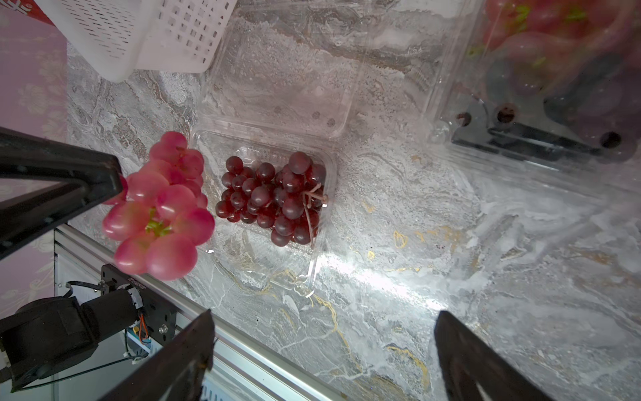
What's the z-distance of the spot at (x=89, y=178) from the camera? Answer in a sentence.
From the viewpoint of this photo, the spot at (x=89, y=178) is 11.6 cm away.
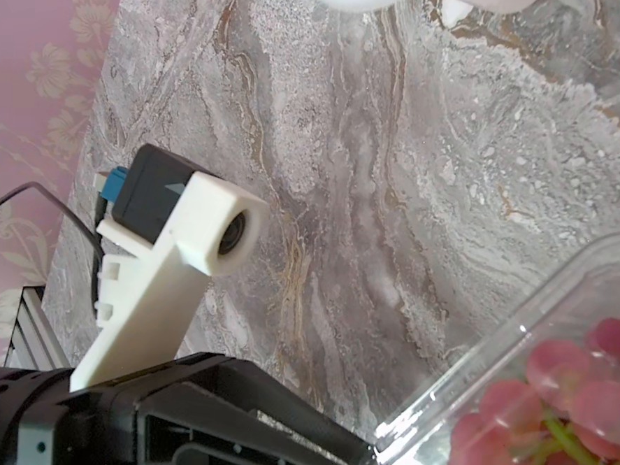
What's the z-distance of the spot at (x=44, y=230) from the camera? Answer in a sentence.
From the viewpoint of this photo, the spot at (x=44, y=230) is 60.9 cm away.
